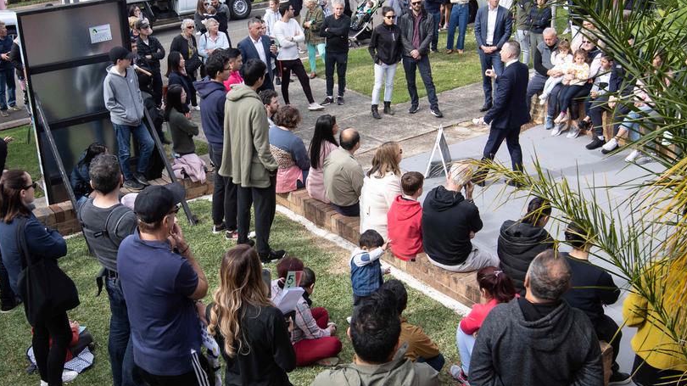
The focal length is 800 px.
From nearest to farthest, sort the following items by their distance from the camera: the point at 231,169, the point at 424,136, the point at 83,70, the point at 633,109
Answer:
the point at 633,109 < the point at 231,169 < the point at 83,70 < the point at 424,136

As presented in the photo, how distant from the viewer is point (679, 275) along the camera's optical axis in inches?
133

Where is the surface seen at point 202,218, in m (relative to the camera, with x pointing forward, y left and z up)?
(8.65, 1.54, -0.28)

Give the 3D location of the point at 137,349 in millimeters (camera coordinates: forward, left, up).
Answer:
(4299, 1112, -843)

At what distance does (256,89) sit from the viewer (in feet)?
23.4

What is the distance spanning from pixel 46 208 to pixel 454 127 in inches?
229

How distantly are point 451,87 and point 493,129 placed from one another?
4.60m

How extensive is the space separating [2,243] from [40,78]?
3.96m

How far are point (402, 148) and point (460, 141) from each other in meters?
0.79

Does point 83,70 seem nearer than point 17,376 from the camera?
No

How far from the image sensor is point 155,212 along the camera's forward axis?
13.0 ft

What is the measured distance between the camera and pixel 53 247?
4897 mm

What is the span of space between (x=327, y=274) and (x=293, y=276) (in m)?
1.52

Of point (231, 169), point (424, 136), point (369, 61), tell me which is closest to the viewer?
point (231, 169)

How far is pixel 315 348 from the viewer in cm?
587

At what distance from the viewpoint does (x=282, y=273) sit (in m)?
5.83

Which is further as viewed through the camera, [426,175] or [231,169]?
[426,175]

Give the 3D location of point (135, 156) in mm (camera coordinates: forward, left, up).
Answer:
(9261, 2452, 427)

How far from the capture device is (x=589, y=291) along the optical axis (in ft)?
17.2

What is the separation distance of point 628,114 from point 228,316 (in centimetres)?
217

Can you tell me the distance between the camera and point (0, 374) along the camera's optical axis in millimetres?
5875

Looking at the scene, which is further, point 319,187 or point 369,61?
point 369,61

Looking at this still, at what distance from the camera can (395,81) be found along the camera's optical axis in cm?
1399
